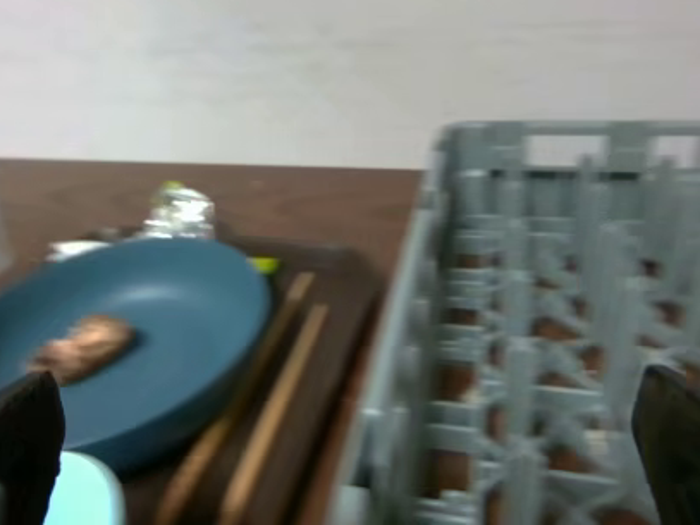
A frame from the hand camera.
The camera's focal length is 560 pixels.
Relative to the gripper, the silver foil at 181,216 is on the left.
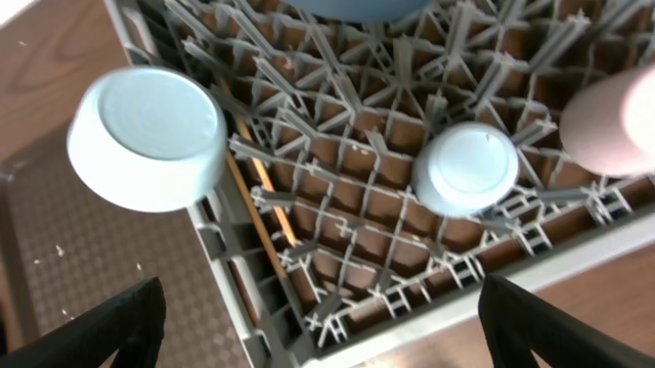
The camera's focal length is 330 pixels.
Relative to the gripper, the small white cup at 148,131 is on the left.
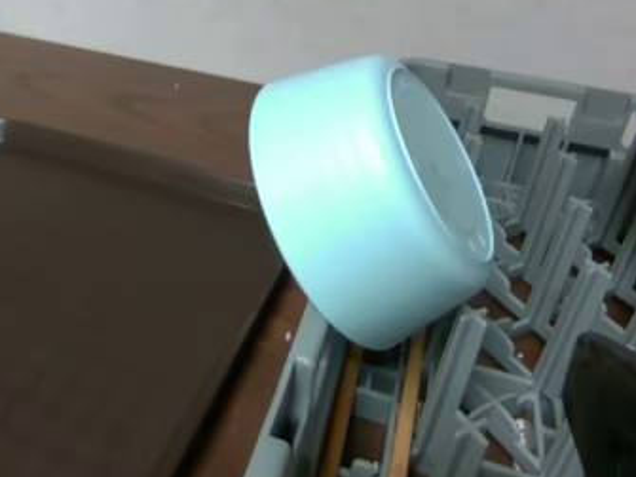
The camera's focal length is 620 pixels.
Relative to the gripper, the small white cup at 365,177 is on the right.
